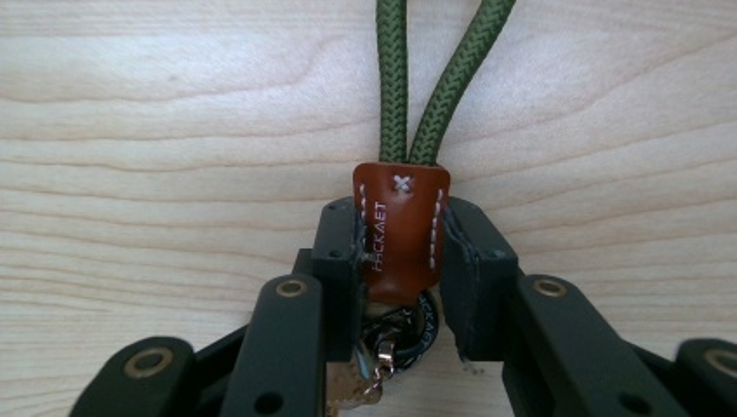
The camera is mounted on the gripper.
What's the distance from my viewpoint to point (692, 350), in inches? The camera is 2.3 in from point (692, 350).
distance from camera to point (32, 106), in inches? 4.6 in or so.
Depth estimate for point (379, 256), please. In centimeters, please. The camera is 8.7 cm from point (379, 256).
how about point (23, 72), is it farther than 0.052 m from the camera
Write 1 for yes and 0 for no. 1
